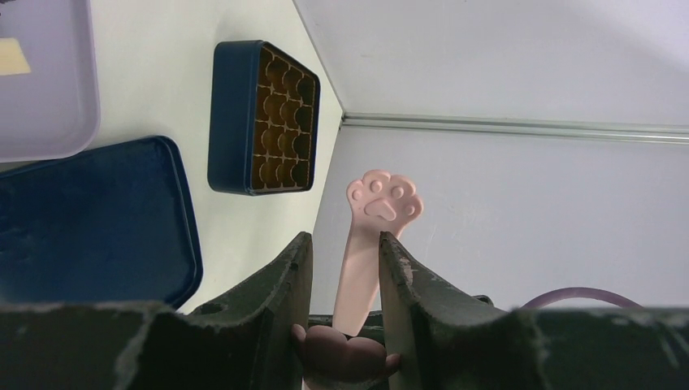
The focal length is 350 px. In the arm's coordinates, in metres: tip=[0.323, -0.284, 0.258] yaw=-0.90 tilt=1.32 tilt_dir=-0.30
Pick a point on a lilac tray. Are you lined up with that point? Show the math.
Lilac tray: pixel (49, 97)
Where the gripper would land if lowered vertically: (345, 240)
Error right in the image ~ 0.055 m, after correcting for the viewing angle (in raw pixels, the point is left of the landing spot)
Error up in the image ~ 0.057 m
Image right, in the arm's axes = (cos(yaw), sin(yaw)) = (cos(-0.90), sin(-0.90)) = (0.622, -0.783)
Image up, in the arm's axes = (-sin(yaw), cos(yaw)) = (0.783, 0.622)
Move = error right * image right + error up * image up = 0.055 * (0.622, -0.783) + 0.057 * (0.783, 0.622) = (0.079, -0.008) m
Goal = tip + move = (0.323, -0.284) + (0.079, -0.008) = (0.402, -0.292) m
Length of the move = sqrt(0.079**2 + (-0.008)**2) = 0.079 m
Lined up (within 0.02 m)? 0.079 >= 0.02, so no
